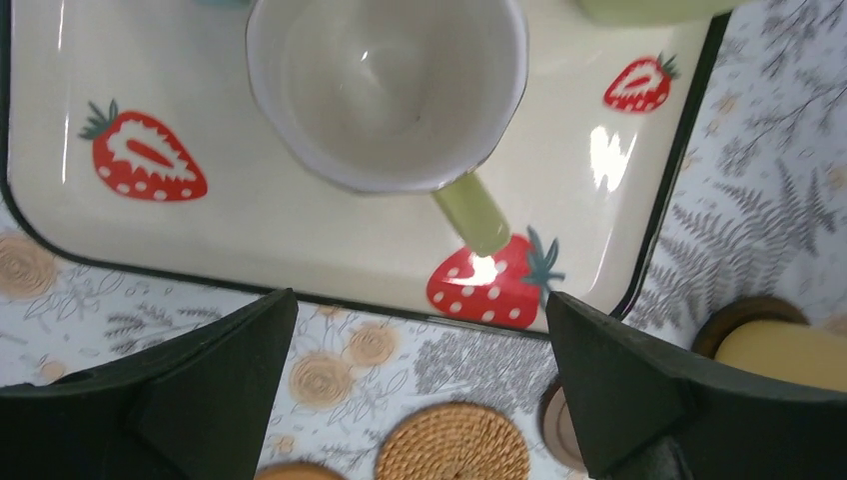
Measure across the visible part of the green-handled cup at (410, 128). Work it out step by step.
Physical span ~ 7.1 cm
Edges: (276, 128), (505, 128)
Span in the image = 505 - 276 = 229 px
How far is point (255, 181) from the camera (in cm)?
23.9
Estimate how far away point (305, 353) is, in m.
0.268
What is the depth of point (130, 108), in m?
0.224
